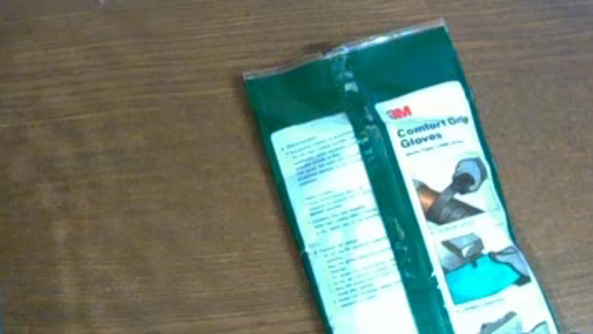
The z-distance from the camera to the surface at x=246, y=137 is 14 in.
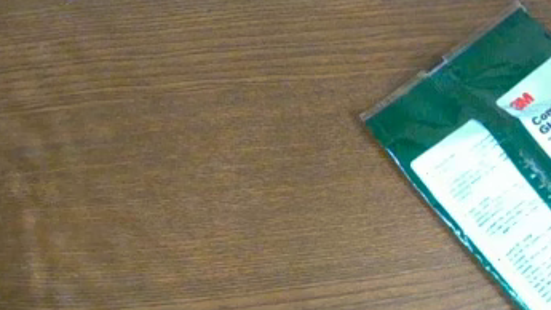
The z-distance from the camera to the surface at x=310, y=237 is 14 in.
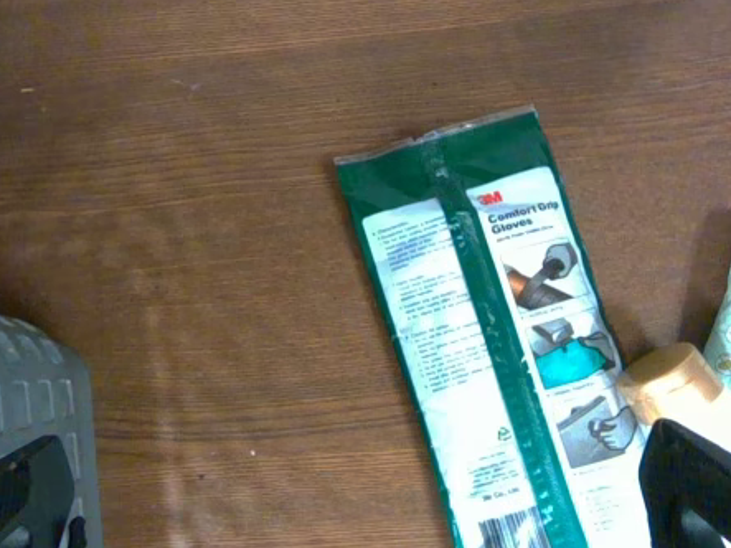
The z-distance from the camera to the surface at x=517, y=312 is 13 in.
